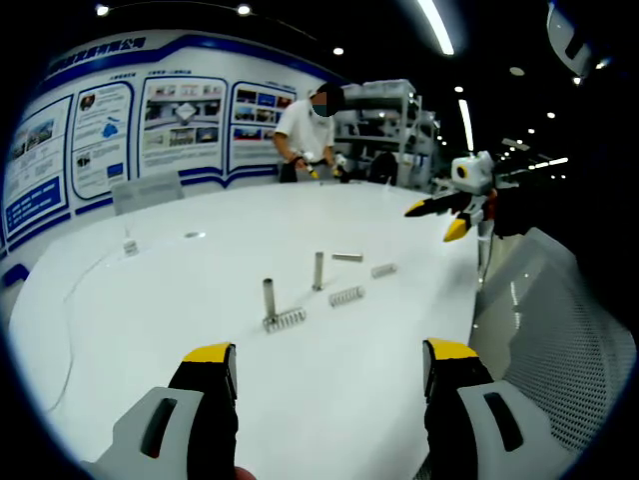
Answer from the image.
the depth at point 203,217 in centimeters?
~60.0 cm.
How far is point 203,217 located from point 164,306 in centimeters?
~44.4 cm.
Along the viewing direction, how far away is point 355,101 in centimeters?
~230.0 cm.
Is point 164,306 more in the foreground than point 292,280?
Yep.
Looking at this photo, what's the depth of point 402,219 in centimeters?
~72.7 cm.
How far is point 312,283 from where the picture was taken in centimeters?
~32.8 cm.
